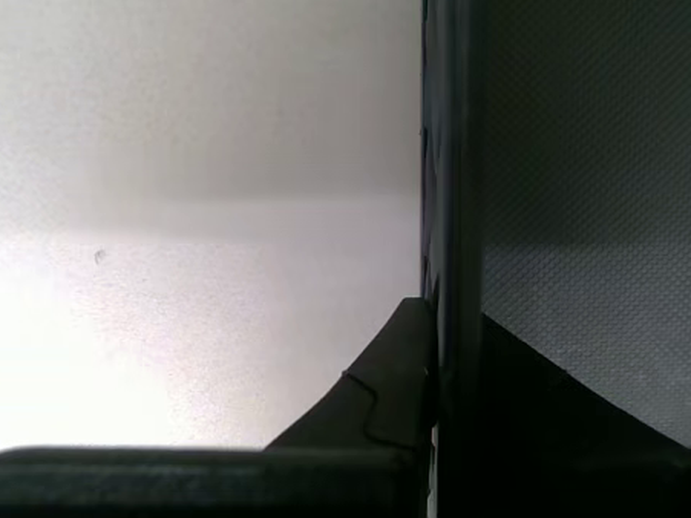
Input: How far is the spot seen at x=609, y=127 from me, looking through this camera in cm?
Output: 12.2 centimetres.
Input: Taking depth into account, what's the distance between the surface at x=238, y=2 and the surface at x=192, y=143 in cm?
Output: 3.1 centimetres.
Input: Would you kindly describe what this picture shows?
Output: It is a close-up view of a pale, brightly lit surface on the left and a dark textured surface on the right, divided by a dark vertical edge, with black parts along the bottom.
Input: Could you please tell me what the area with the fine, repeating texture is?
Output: It looks like a flat, dark grey panel or surface, though exactly what it belongs to is unclear.
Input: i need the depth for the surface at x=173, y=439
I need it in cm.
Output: 14.9 centimetres.
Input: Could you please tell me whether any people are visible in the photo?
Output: No, none are visible.
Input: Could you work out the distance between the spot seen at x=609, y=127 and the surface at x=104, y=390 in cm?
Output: 12.8 centimetres.
